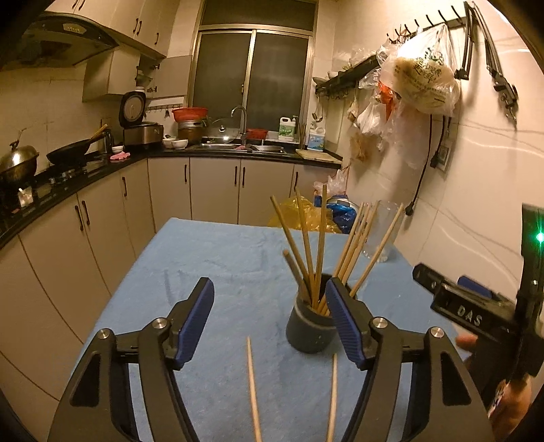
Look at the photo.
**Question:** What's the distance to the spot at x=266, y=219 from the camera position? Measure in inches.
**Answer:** 61.8in

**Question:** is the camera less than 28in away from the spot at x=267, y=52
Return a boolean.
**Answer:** false

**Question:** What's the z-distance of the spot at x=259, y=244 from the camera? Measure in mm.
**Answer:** 511mm

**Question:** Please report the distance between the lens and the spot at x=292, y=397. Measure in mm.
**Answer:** 201mm

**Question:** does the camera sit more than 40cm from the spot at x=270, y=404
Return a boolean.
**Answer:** false

